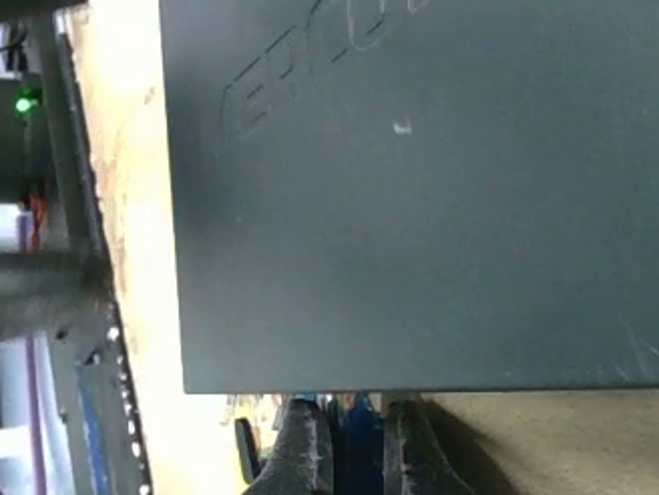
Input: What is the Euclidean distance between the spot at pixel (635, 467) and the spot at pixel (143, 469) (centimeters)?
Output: approximately 25 centimeters
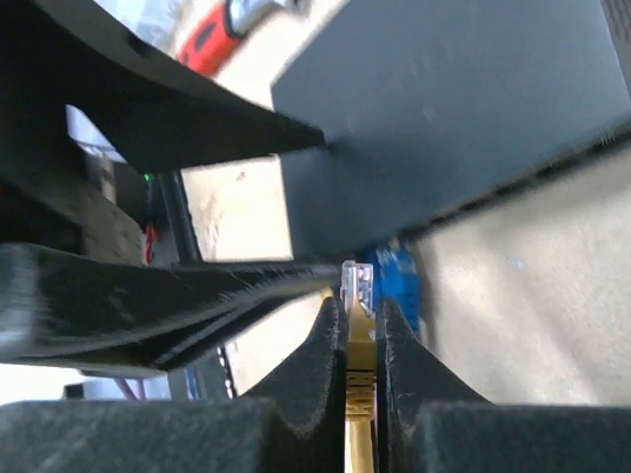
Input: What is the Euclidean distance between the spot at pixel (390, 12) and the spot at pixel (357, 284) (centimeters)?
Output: approximately 10 centimeters
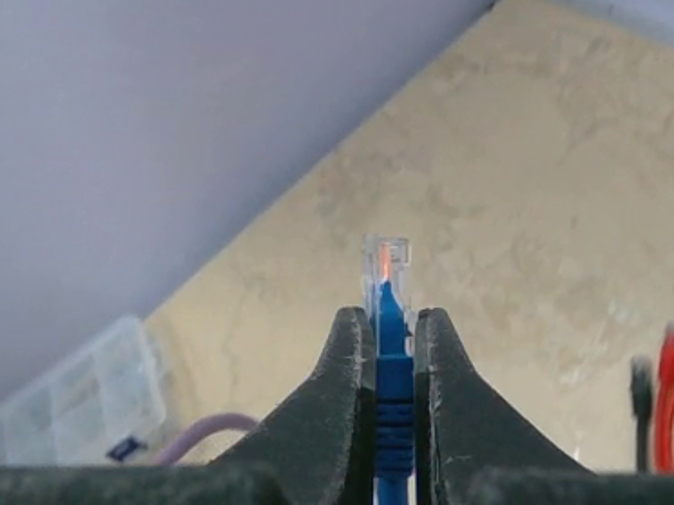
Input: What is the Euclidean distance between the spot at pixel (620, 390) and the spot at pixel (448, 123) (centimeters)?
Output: approximately 34 centimeters
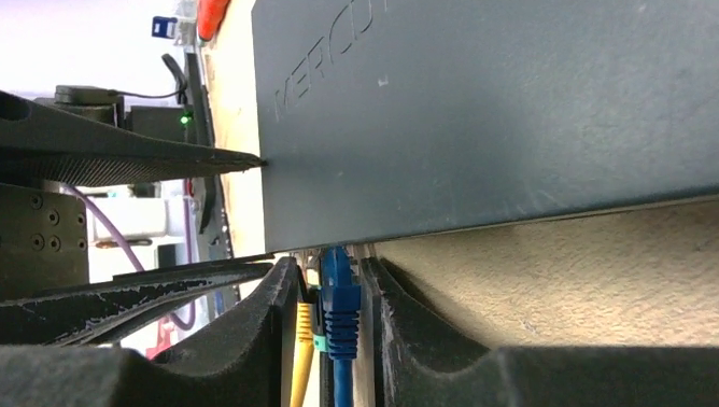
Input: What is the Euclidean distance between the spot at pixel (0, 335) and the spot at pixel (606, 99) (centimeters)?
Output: approximately 14 centimeters
